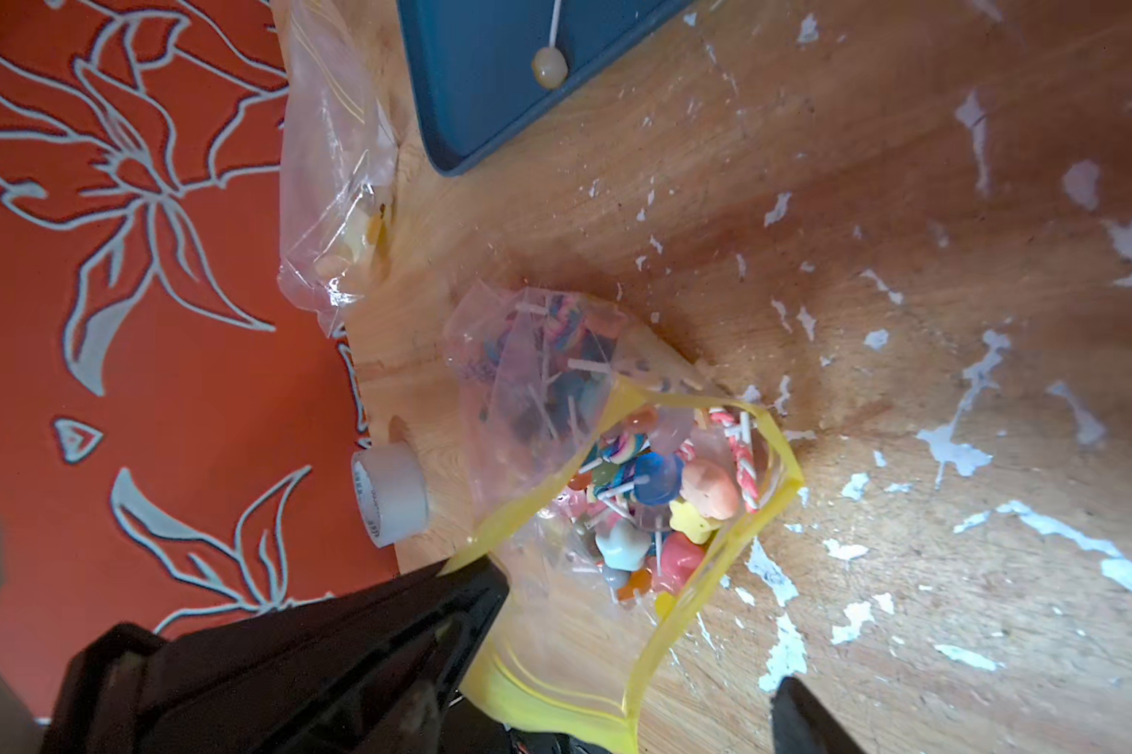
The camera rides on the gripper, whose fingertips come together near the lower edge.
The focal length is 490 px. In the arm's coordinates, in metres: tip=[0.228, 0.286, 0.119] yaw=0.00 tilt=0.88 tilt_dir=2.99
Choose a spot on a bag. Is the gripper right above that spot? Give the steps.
Bag: pixel (338, 138)
Where the gripper would land: (863, 520)
Gap right in the image ≈ -0.382 m
Gap up in the image ≈ 0.141 m
Image right, in the arm's axes = (cos(yaw), sin(yaw)) = (cos(0.00), sin(0.00)) = (1.000, 0.000)
Image up, in the arm's axes = (-sin(yaw), cos(yaw)) = (0.000, 1.000)
Move = gap right × image right + gap up × image up = -0.382 × (1.000, 0.000) + 0.141 × (0.000, 1.000) = (-0.382, 0.141) m
Target = tip + move = (0.228, 0.286) + (-0.382, 0.141) = (-0.154, 0.427) m
Length of the move = √((-0.382)² + 0.141²) = 0.407 m
Lined up (within 0.02 m)? 0.407 ≥ 0.02, so no
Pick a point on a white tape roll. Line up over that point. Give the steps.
White tape roll: pixel (391, 490)
Where the gripper would land: (863, 520)
Gap right in the image ≈ -0.406 m
Gap up in the image ≈ -0.137 m (measured parallel to the ground, though from here the point appears above the landing spot)
Image right, in the arm's axes = (cos(yaw), sin(yaw)) = (cos(0.00), sin(0.00)) = (1.000, 0.000)
Image up, in the arm's axes = (-sin(yaw), cos(yaw)) = (0.000, 1.000)
Move = gap right × image right + gap up × image up = -0.406 × (1.000, 0.000) + (-0.137) × (0.000, 1.000) = (-0.406, -0.137) m
Target = tip + move = (0.228, 0.286) + (-0.406, -0.137) = (-0.178, 0.149) m
Length of the move = √((-0.406)² + (-0.137)²) = 0.428 m
Lined up to begin with (within 0.02 m)? 0.428 ≥ 0.02, so no
